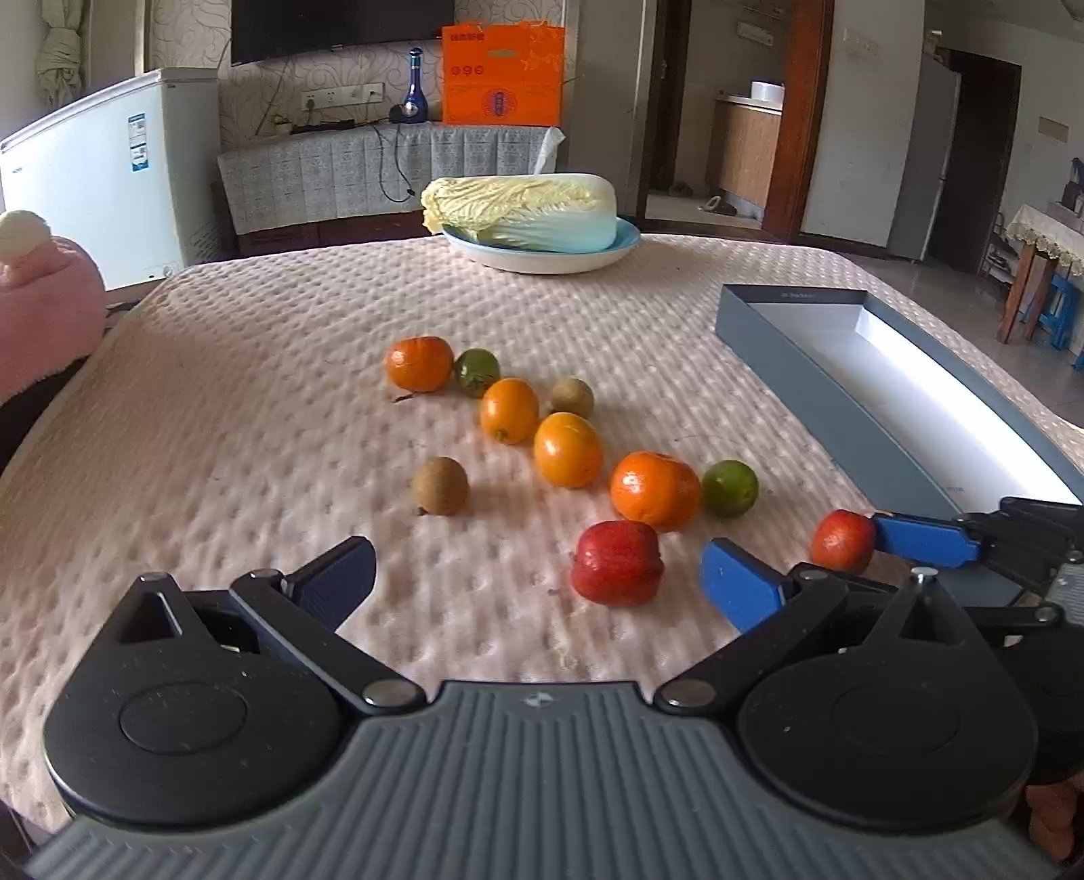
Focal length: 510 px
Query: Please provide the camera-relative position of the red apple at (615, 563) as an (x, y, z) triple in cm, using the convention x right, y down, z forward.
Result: (2.6, 4.9, 17.2)
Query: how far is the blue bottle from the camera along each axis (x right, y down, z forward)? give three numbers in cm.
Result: (-46.9, -118.7, 159.5)
